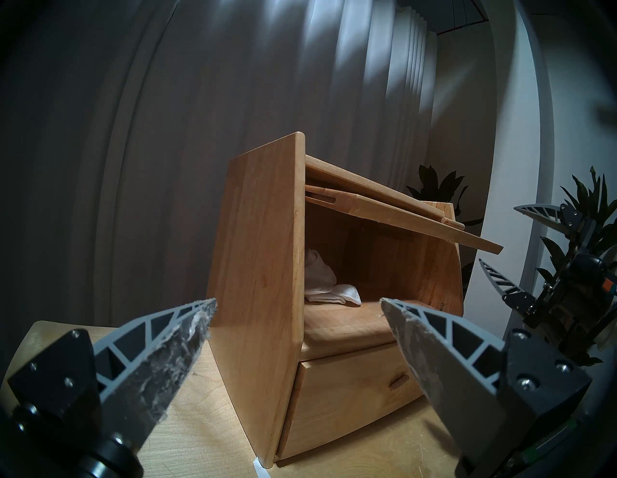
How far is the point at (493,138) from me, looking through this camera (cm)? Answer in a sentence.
That's 137.2 centimeters.
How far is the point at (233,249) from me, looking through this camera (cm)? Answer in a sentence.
That's 38.8 centimeters.
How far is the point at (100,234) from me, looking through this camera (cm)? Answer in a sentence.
That's 75.9 centimeters.
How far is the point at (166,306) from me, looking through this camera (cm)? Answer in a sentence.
That's 92.6 centimeters.
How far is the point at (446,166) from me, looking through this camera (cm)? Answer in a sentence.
That's 162.4 centimeters.
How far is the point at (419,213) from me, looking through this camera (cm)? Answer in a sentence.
That's 44.2 centimeters.
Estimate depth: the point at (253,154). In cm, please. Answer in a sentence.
It's 37.5 centimeters away.
